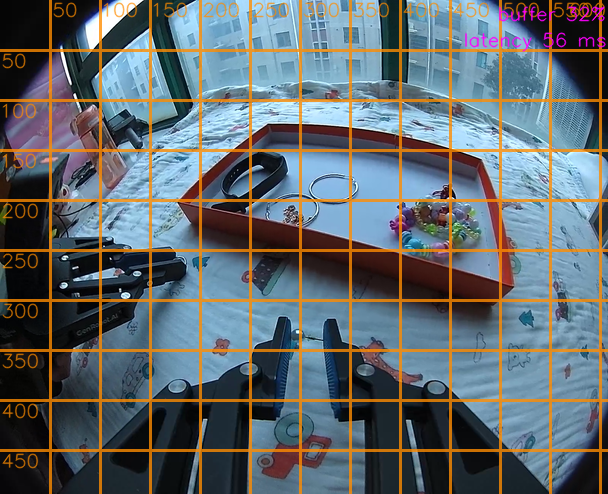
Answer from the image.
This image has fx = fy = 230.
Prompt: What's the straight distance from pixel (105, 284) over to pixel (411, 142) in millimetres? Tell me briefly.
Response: 334 millimetres or so.

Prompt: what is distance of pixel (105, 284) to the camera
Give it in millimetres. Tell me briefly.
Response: Roughly 114 millimetres.

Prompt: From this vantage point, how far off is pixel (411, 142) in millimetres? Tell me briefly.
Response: Around 237 millimetres.

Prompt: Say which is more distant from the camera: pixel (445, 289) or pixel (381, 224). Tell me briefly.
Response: Pixel (381, 224) lies farther out.

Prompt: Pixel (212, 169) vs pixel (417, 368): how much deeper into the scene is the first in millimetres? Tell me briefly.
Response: The gap is 115 millimetres.

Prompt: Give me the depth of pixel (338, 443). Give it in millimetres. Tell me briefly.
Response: That's 102 millimetres.

